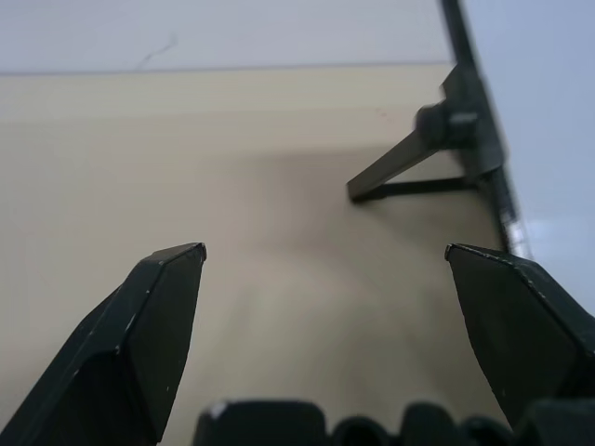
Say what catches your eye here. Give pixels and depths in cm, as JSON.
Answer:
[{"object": "side knob", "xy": [445, 122], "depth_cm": 9.9}]

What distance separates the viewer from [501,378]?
0.253 feet

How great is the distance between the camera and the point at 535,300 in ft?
0.222

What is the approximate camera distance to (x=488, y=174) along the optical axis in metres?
0.098

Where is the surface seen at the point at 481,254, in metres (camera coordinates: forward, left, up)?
(0.089, -0.045, -0.007)

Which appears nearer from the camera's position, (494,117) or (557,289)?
(557,289)

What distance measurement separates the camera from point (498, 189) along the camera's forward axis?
0.322ft

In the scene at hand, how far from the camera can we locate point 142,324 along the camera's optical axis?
0.207ft

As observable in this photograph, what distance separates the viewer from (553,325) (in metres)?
0.063

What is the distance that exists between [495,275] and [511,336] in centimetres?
1.3

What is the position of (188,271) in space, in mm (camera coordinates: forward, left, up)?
(88, 26, -11)

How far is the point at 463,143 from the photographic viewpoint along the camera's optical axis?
0.102 metres

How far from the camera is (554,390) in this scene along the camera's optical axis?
0.063 meters

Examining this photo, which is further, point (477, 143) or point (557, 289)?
point (477, 143)

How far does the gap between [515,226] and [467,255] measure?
0.047 ft

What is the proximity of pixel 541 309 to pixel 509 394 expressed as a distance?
0.021 m

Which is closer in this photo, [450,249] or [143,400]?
[143,400]

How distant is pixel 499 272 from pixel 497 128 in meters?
0.046
